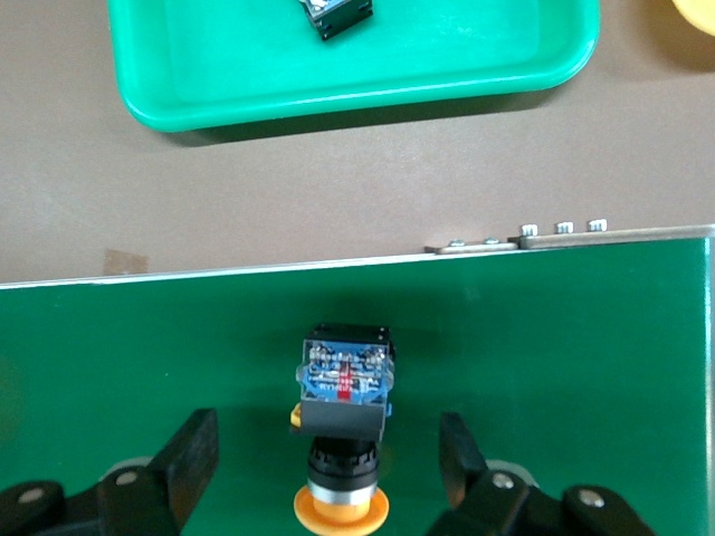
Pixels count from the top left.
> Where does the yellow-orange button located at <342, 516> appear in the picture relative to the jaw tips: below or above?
below
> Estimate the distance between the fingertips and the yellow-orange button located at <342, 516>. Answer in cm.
3.0
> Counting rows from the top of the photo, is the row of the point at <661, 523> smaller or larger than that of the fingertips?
larger
